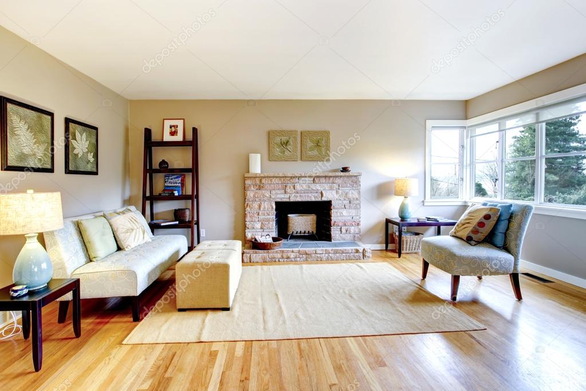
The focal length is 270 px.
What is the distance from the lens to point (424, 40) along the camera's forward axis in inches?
103

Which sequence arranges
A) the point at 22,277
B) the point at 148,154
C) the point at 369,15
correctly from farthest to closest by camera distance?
the point at 148,154 > the point at 369,15 > the point at 22,277

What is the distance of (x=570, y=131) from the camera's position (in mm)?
3064

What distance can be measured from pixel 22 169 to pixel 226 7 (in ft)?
7.37

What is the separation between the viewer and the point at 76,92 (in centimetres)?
315

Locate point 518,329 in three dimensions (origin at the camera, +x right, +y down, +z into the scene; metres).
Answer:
(1.72, 1.02, 2.08)

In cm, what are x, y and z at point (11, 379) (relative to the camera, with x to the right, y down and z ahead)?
(-162, 106, 157)

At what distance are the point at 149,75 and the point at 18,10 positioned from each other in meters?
1.35

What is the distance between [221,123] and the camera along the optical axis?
4375 mm

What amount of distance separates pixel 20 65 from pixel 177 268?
2274 millimetres

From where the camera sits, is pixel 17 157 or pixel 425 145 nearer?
pixel 17 157

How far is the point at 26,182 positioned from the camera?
95.7 inches

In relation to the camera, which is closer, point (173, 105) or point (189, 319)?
point (189, 319)

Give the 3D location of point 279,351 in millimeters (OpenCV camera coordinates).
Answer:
(-92, 1046, 1831)

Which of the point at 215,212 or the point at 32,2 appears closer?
the point at 32,2

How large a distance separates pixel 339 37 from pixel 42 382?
3.33m

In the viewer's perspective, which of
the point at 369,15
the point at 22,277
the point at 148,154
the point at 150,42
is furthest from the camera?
the point at 148,154

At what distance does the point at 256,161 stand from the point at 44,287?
2919 millimetres

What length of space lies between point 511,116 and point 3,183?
5696 mm

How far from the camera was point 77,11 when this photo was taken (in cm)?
212

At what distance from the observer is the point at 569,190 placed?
3.09 m

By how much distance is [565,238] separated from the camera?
308cm

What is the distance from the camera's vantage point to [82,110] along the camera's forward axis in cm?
326
